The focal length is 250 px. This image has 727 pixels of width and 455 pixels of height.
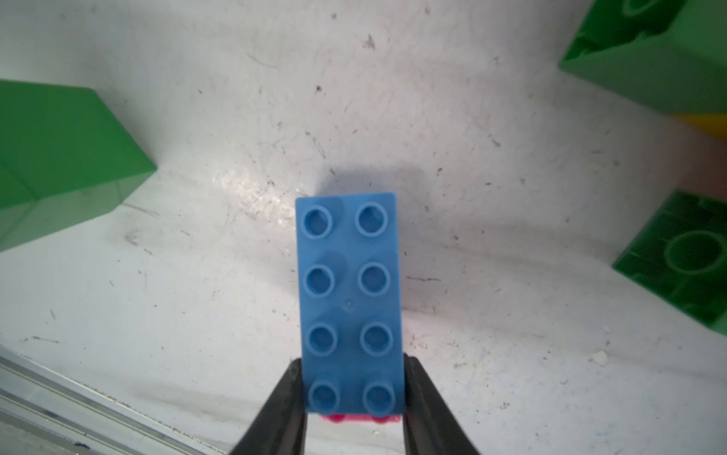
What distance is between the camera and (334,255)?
0.077 metres

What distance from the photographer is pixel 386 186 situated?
9.5 cm

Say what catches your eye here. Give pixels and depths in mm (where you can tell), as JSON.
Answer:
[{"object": "long blue brick", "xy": [350, 304], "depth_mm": 76}, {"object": "pink brick", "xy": [354, 418]}]

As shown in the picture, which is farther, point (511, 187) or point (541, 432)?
point (541, 432)

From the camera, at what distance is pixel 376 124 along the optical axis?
0.087 meters

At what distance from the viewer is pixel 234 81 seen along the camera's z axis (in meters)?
0.086

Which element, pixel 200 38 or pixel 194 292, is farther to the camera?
pixel 194 292

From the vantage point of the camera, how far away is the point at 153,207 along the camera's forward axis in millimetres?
103

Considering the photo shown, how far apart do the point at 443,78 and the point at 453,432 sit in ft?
0.306

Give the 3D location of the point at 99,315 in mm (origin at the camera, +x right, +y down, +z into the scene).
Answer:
(-126, 41, 126)

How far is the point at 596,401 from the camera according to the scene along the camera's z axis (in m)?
0.125

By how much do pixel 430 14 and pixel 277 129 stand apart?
0.192 feet

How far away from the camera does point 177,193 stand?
10.0cm

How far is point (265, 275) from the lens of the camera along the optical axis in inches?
4.38

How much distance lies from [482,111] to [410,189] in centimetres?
3.3

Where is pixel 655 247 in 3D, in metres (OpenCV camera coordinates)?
(0.108, 0.007, 0.091)

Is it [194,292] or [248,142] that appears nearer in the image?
[248,142]

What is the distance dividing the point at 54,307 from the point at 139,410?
7.1cm
